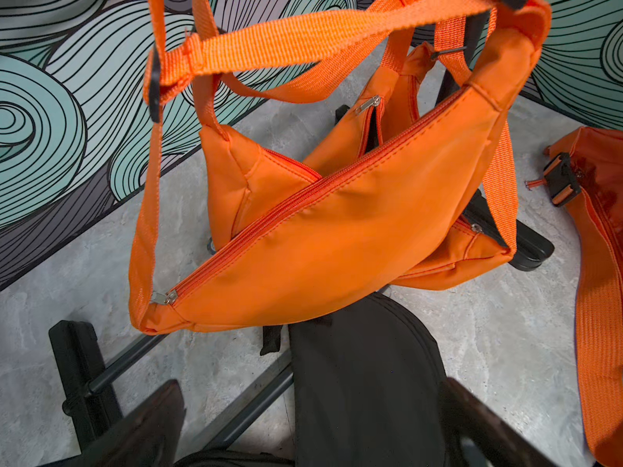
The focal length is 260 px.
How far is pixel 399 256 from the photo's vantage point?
247 millimetres

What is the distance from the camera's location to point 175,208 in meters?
0.49

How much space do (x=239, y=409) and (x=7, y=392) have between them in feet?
1.19

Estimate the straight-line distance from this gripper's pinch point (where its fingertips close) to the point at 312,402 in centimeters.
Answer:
21.8

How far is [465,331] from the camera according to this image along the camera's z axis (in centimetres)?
33.6

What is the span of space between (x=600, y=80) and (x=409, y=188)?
1.886 ft

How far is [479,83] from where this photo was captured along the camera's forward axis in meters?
0.14

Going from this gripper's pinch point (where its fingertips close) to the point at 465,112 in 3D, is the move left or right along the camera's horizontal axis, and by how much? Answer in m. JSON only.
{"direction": "right", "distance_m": 0.085}

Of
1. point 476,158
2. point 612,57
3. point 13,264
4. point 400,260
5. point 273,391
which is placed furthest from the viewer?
point 13,264

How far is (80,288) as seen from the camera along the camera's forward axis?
1.446ft

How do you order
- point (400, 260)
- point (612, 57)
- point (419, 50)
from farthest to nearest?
point (612, 57)
point (419, 50)
point (400, 260)

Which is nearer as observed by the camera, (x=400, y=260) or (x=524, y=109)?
(x=400, y=260)

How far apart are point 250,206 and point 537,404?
1.230 feet

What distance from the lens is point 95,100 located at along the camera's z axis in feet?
1.41

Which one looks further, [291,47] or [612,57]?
[612,57]

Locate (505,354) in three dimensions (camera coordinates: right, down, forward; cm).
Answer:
(23.8, 13.9, 32.0)

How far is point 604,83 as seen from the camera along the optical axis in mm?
471

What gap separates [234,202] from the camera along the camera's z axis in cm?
19.5

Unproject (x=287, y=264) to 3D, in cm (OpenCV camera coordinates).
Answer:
(-1.9, 2.3, 20.9)

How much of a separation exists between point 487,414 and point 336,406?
241mm

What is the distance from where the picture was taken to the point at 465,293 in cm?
35.7

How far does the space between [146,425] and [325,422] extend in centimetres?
25.1

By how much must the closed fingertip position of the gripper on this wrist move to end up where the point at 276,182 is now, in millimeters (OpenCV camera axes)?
(-25, -87, 96)

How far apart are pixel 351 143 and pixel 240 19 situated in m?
0.38

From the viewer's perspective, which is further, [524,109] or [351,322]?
[524,109]

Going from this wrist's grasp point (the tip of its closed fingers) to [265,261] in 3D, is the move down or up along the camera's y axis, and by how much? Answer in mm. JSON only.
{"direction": "up", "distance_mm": 31}

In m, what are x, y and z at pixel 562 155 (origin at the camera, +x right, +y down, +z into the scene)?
(0.359, -0.105, 0.380)
